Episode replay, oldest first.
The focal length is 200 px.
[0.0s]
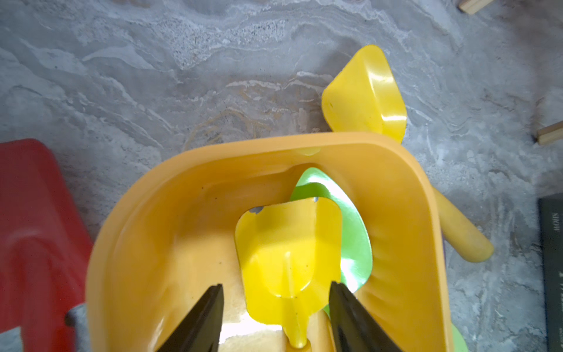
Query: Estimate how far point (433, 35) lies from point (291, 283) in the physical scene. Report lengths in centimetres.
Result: 25.8
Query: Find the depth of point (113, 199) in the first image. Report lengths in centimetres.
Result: 12.2
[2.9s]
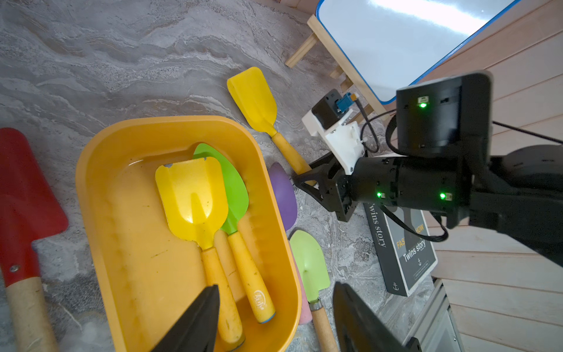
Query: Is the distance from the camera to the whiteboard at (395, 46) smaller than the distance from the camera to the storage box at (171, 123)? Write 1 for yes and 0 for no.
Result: 0
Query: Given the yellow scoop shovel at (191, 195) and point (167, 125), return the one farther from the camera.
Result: yellow scoop shovel at (191, 195)
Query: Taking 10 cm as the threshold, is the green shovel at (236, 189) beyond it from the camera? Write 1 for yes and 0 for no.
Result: 1
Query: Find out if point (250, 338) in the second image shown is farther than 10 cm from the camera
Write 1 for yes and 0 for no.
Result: 1
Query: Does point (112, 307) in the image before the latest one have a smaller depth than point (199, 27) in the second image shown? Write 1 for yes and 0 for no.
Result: 1
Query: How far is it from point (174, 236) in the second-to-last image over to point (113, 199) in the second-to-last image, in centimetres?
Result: 4.2
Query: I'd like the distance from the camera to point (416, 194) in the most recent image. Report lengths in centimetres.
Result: 20.2
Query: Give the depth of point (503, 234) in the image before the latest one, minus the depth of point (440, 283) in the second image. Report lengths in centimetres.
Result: -33.5
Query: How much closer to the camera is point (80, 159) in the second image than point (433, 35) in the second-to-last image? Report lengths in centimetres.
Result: 5.1
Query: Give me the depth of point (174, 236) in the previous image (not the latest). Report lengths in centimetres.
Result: 12.5
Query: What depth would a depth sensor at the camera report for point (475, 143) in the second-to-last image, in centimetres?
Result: 21.4
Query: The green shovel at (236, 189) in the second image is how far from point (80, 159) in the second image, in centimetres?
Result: 14.6
